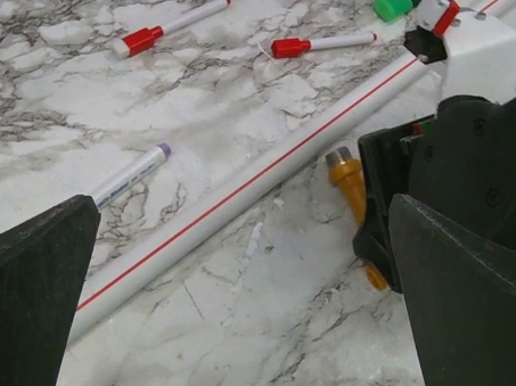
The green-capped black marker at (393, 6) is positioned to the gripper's right.
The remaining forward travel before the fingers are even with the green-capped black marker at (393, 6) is 12.7 inches.
